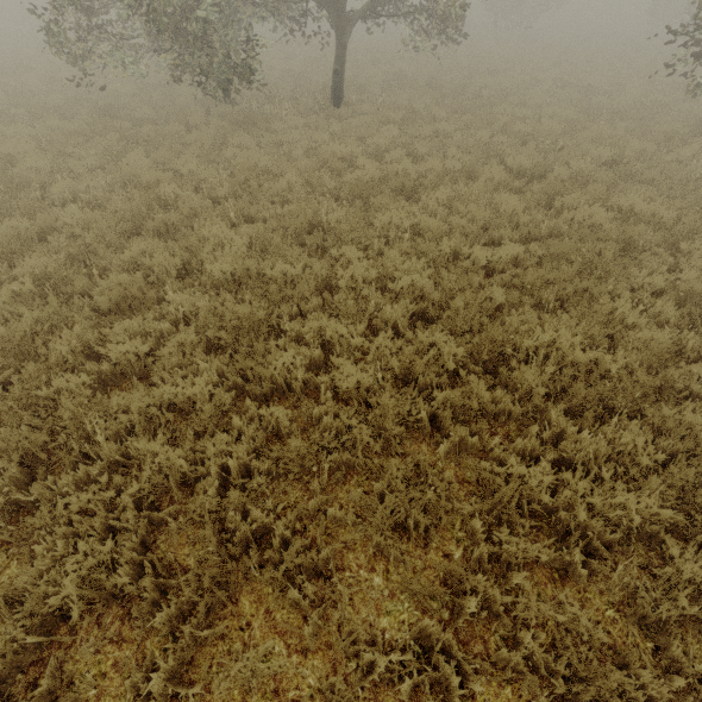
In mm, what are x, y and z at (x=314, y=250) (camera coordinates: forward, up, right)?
(6797, 1810, -646)

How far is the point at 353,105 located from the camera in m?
14.3

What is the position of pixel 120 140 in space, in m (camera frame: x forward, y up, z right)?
(10.53, 5.86, -6.40)

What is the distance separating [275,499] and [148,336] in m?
2.75

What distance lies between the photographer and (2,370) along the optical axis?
15.0 feet

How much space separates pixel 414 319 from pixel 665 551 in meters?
3.50

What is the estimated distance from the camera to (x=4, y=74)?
56.9 ft

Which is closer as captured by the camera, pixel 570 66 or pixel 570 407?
pixel 570 407

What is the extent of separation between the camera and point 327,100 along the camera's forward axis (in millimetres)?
13108

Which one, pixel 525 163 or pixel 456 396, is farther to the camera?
pixel 525 163

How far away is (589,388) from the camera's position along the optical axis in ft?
13.8

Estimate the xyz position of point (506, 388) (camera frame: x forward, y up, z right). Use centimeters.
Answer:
(450, -44, 184)

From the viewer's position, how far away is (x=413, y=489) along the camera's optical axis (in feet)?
11.4

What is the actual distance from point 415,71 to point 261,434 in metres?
21.7

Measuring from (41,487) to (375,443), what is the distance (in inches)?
123

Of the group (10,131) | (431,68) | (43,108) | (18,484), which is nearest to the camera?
(18,484)

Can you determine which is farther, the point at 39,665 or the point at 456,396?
the point at 456,396

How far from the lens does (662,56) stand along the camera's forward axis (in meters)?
24.0

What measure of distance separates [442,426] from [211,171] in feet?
25.5

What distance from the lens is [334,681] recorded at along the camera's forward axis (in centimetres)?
256

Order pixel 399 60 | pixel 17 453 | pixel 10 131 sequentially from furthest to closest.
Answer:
pixel 399 60
pixel 10 131
pixel 17 453

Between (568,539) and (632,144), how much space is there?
39.2 feet

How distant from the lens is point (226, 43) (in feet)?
32.4
